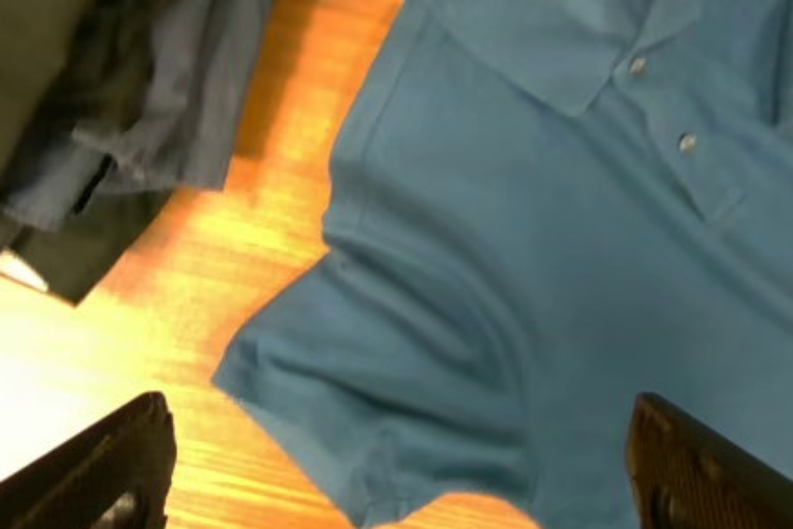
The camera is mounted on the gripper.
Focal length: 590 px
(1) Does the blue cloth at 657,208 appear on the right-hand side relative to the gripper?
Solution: Yes
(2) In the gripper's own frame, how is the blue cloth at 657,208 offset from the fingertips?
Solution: Right: 6.3 in, down: 3.6 in, forward: 10.5 in
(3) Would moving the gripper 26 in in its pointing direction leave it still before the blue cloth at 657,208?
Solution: No
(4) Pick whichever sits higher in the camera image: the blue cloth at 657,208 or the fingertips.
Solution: The blue cloth at 657,208
